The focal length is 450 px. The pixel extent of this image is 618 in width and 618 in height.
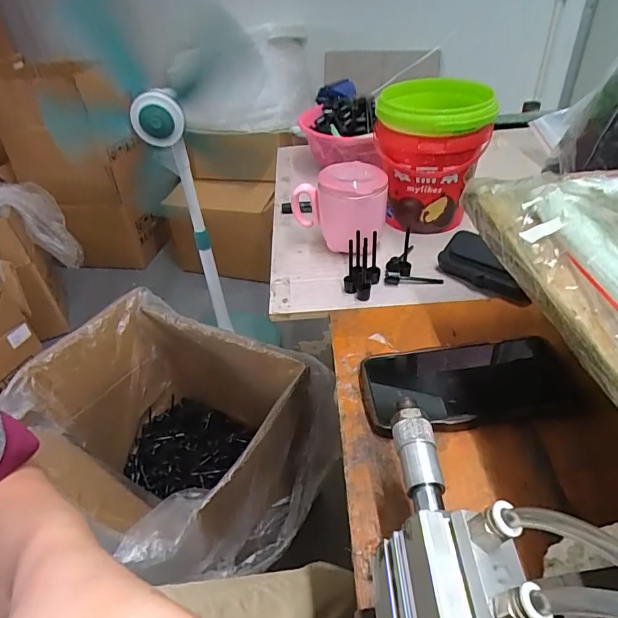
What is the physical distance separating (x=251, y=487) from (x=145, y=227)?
1413mm

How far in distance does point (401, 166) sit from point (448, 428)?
31.5 centimetres

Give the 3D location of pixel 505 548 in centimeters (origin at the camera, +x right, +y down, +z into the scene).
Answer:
(8.6, 10.4, 19.4)

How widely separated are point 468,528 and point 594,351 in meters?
0.10

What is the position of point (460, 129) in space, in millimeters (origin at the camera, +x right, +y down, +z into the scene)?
(160, -189, 470)

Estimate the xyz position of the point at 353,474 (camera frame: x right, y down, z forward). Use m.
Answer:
(0.032, 0.120, 0.322)

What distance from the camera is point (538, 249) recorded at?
0.905 feet

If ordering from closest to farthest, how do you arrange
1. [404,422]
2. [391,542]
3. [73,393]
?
[391,542] < [404,422] < [73,393]

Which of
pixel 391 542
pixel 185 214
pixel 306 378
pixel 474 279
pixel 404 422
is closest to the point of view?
pixel 391 542

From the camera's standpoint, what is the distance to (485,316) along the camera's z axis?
1.426 feet

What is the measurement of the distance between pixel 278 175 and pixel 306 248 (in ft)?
0.84

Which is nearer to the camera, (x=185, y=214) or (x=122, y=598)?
(x=122, y=598)

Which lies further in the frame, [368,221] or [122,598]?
[368,221]

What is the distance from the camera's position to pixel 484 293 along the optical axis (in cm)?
46.9

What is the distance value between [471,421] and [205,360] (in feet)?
2.42

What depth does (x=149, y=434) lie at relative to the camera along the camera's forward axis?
1.07 meters

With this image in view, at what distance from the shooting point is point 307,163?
2.494ft

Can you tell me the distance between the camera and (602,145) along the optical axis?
396 mm

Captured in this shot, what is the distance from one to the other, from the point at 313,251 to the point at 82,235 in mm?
1690

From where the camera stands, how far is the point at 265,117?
1.50 meters

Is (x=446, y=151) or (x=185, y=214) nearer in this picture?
(x=446, y=151)

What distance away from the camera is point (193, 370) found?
106.4 centimetres

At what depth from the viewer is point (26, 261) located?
143.5 cm
